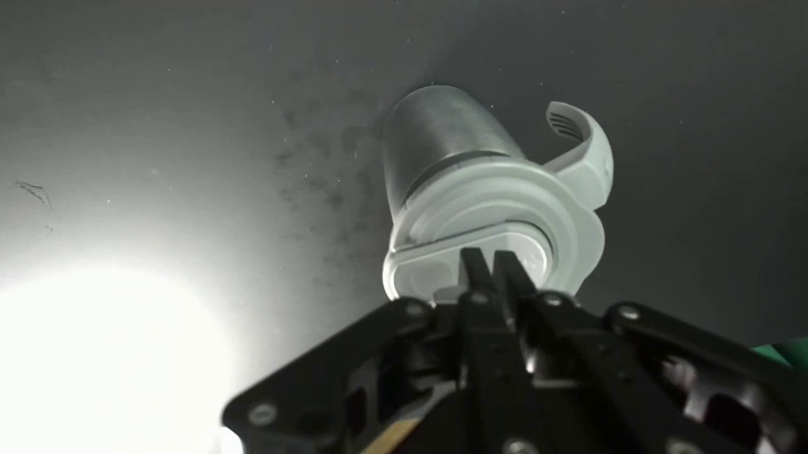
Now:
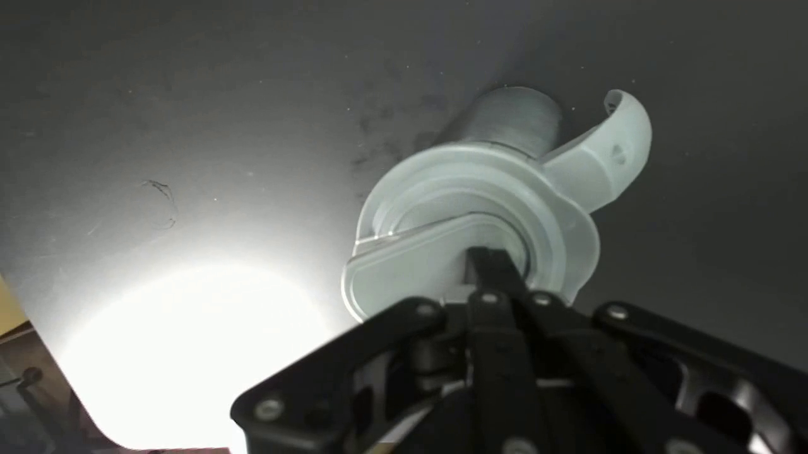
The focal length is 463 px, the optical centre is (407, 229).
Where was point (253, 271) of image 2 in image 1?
[157, 279]
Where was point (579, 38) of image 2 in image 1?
[496, 44]
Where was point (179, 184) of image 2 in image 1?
[59, 185]
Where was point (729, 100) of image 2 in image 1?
[613, 103]
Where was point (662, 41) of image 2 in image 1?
[563, 50]
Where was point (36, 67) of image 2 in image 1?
out of view
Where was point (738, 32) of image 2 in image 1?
[619, 46]
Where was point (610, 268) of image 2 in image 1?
hidden
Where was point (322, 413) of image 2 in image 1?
on the gripper
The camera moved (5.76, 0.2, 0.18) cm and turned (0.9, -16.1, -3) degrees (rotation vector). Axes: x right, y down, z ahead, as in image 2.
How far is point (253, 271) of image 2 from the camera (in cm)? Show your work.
In image 1: (157, 279)
Lens distortion: small
With the camera's turn undone = (157, 279) rotated by (-0.9, 16.1, 3) degrees = (304, 272)
Shift in x = 304 - 253 = 51 px
Pixels from centre = 304 - 407 = -103 px
Depth = (focal length * move right - pixels from centre * move ahead) / shift = (463 * 5.76 - (-103) * 0.18) / 51 = (2666.88 - (-18.54)) / 51 = 2685.42 / 51 = 52.7 cm
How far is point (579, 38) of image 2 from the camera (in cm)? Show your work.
In image 1: (496, 44)
Lens distortion: small
With the camera's turn undone = (496, 44) rotated by (-0.9, 16.1, 3) degrees = (652, 43)
Shift in x = 652 - 579 = 73 px
Pixels from centre = 652 - 407 = 245 px
Depth = (focal length * move right - pixels from centre * move ahead) / shift = (463 * 5.76 - 245 * 0.18) / 73 = (2666.88 - 44.1) / 73 = 2622.78 / 73 = 35.9 cm
